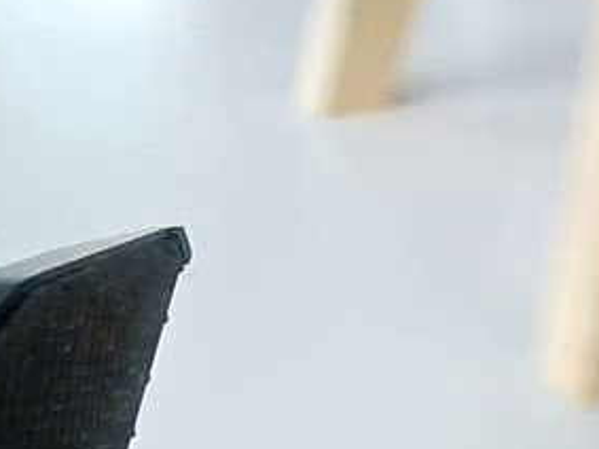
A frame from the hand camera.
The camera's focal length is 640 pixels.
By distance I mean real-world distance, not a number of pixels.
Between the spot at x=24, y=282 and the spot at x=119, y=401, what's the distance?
2.3 centimeters.

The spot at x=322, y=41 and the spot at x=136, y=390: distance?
23.1 centimeters.

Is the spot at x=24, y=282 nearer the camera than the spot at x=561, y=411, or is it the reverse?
The spot at x=24, y=282.

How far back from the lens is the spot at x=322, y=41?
29.5 centimeters.

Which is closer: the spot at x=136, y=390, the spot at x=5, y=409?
The spot at x=5, y=409.

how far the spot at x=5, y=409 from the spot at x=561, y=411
14.2 centimeters.

